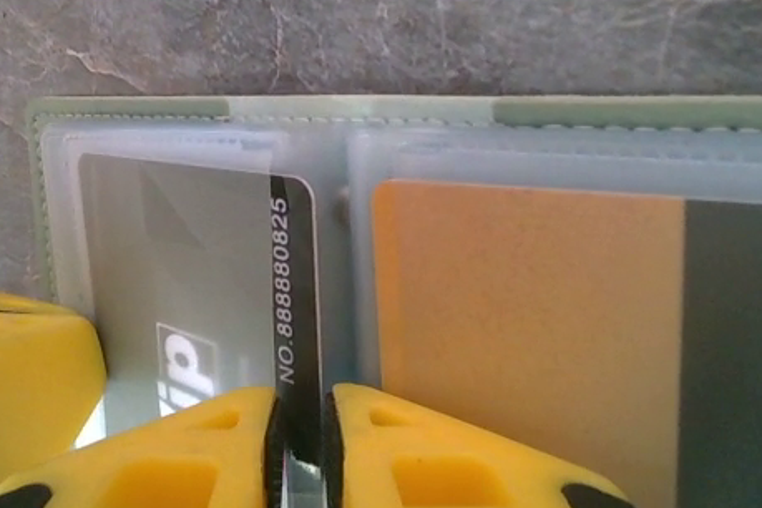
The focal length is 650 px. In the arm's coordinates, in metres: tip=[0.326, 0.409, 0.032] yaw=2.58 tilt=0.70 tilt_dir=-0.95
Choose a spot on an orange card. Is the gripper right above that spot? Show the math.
Orange card: pixel (528, 326)
Going straight down, the gripper lands at: (304, 413)
Gap right in the image ~ 0.029 m
Gap up in the image ~ 0.021 m
Image right, in the arm's axes = (cos(yaw), sin(yaw)) = (cos(2.58), sin(2.58)) = (-0.846, 0.533)
Image up, in the arm's axes = (-sin(yaw), cos(yaw)) = (-0.533, -0.846)
Move = gap right * image right + gap up * image up = 0.029 * (-0.846, 0.533) + 0.021 * (-0.533, -0.846) = (-0.036, -0.002) m
Target = tip + move = (0.326, 0.409) + (-0.036, -0.002) = (0.290, 0.407) m
Length of the move = sqrt((-0.036)**2 + (-0.002)**2) = 0.036 m
Lined up (within 0.02 m)? 0.036 >= 0.02, so no
